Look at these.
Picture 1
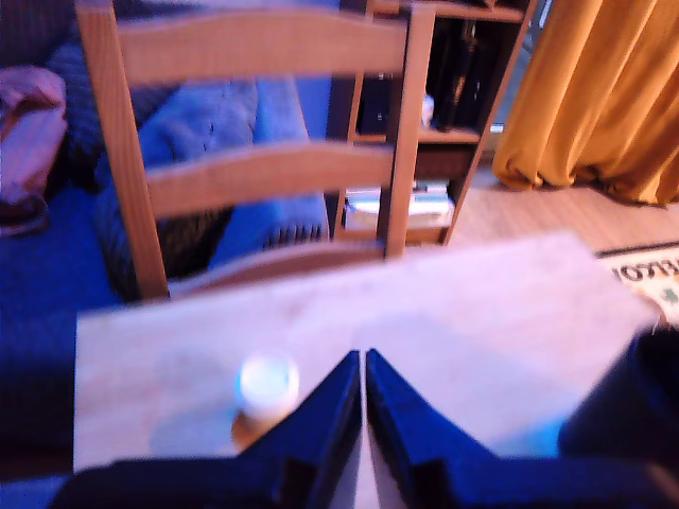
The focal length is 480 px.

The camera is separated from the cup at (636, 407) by 0.241 meters.
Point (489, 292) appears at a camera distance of 0.412 meters.
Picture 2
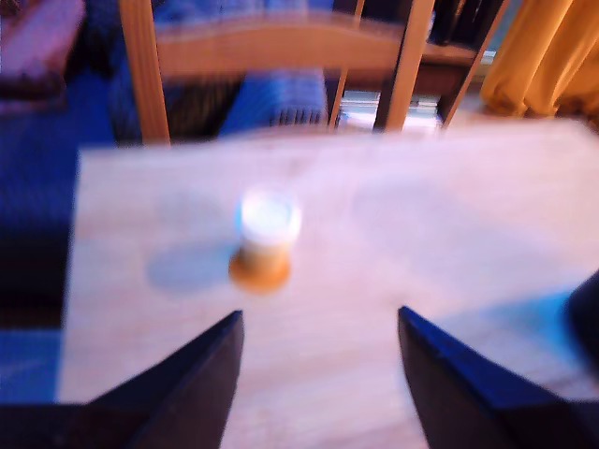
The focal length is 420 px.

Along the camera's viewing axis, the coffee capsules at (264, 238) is 0.223 meters out.
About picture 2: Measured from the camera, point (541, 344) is 0.249 meters away.
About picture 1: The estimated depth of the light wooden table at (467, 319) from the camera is 0.386 meters.
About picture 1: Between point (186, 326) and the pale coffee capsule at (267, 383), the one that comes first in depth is the pale coffee capsule at (267, 383).
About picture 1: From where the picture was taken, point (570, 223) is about 1.704 meters away.
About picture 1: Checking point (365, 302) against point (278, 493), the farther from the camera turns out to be point (365, 302).
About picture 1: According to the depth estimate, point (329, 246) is 0.596 meters from the camera.
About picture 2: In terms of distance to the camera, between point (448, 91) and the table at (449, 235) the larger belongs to point (448, 91).
